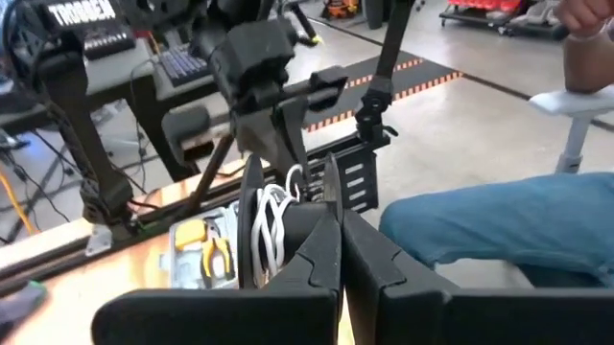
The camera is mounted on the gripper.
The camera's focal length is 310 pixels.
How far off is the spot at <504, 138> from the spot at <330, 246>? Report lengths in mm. 2198 mm
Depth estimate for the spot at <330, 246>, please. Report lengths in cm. 7.7 cm
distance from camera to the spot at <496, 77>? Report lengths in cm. 254.3 cm
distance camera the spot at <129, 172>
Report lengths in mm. 2245 mm
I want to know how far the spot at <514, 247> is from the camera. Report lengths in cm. 63.9 cm
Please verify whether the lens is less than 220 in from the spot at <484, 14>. Yes
